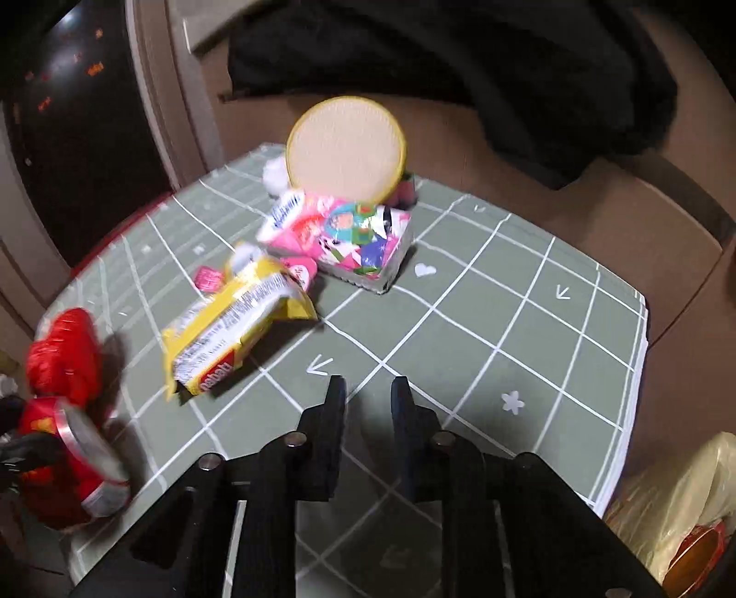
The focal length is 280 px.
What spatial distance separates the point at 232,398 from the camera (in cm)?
14.6

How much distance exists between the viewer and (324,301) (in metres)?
0.19

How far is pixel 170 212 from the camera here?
0.31 meters

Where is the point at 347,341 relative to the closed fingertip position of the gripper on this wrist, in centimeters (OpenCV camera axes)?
(-1.2, -1.9, 3.6)

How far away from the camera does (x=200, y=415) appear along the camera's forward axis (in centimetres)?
13.9

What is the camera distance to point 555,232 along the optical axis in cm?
21.5

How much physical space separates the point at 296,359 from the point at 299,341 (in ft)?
0.04

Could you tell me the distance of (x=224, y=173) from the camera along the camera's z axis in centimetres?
36.4

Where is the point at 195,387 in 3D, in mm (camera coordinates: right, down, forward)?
(-93, 41, 131)

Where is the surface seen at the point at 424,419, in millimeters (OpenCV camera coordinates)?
(20, 36, 90)

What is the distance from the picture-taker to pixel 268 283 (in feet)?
0.47

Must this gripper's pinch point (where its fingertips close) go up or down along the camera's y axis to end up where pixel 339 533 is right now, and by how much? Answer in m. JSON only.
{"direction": "down", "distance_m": 0.065}

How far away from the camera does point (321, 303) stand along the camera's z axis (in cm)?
18.5

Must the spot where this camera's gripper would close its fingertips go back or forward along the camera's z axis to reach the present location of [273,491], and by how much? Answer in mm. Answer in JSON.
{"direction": "back", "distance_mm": 73}

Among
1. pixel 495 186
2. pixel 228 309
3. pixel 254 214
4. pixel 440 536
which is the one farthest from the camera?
pixel 254 214

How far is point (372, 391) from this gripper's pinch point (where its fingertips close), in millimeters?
17

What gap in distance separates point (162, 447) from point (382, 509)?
133mm

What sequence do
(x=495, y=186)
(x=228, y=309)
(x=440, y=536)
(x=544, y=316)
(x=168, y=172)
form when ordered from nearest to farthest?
1. (x=440, y=536)
2. (x=228, y=309)
3. (x=544, y=316)
4. (x=495, y=186)
5. (x=168, y=172)

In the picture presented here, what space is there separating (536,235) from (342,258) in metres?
0.17

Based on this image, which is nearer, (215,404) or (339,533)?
(339,533)

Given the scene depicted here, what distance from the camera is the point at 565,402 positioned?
127 millimetres

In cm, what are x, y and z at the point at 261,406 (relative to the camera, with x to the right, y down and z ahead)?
(-5.8, 5.2, 14.2)

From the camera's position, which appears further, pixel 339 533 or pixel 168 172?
pixel 168 172

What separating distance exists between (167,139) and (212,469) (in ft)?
2.63

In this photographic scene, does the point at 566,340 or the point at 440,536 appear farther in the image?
the point at 566,340

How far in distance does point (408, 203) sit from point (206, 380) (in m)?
0.22
